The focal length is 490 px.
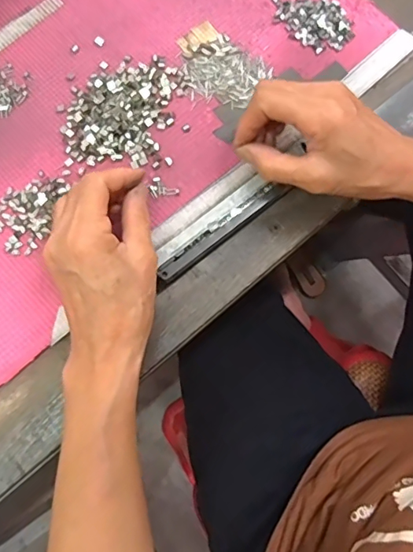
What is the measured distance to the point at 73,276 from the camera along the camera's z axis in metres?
0.296

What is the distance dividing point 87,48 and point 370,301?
2.864 ft

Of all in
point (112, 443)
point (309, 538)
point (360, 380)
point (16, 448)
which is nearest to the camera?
point (112, 443)

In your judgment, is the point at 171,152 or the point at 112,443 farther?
the point at 171,152

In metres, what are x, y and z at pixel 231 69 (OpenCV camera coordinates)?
(0.021, -0.173, 0.391)

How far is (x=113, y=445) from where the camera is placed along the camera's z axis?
0.304 metres

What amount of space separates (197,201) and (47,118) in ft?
0.465

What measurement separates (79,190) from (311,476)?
323 mm

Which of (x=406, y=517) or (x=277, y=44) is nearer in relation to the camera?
(x=406, y=517)

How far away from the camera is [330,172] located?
0.316 m

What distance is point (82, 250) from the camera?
28.9cm

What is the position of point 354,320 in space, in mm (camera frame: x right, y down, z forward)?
(314, 88, 1074)

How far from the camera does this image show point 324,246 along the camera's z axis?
1008 mm

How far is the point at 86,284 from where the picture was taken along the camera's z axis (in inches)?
11.61

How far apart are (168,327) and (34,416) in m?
0.114

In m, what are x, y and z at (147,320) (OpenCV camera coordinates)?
(-0.038, 0.027, 0.317)

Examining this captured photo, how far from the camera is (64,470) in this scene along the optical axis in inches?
12.44

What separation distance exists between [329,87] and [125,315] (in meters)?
0.195

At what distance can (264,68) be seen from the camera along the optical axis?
1.294ft

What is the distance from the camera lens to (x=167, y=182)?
378 mm

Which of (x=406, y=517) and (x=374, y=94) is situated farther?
(x=374, y=94)

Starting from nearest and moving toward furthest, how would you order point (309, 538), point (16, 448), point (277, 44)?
point (16, 448) → point (277, 44) → point (309, 538)

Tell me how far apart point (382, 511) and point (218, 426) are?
0.226 metres
